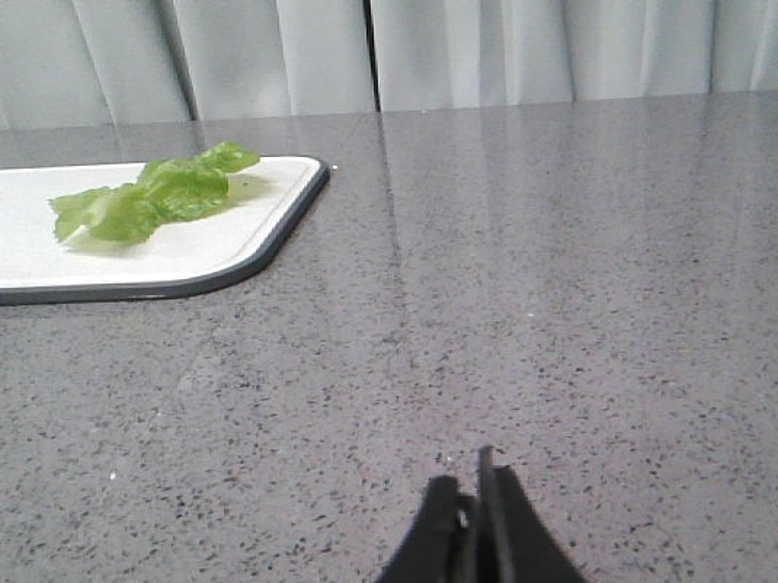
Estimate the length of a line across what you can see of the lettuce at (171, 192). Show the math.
Actual size: about 13.5 cm
Endpoints: (55, 236), (260, 159)
Apparent size = sqrt((260 - 55)^2 + (236 - 159)^2) = 219 px
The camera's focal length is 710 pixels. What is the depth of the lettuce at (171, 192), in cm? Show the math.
Depth = focal length * actual size / apparent size = 710 * 13.5 / 219 = 43.8 cm
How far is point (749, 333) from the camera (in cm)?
30.4
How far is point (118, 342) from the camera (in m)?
0.330
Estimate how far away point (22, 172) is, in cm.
58.5
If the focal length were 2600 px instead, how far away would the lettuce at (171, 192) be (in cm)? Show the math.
Depth = focal length * actual size / apparent size = 2600 * 13.5 / 219 = 160.3 cm
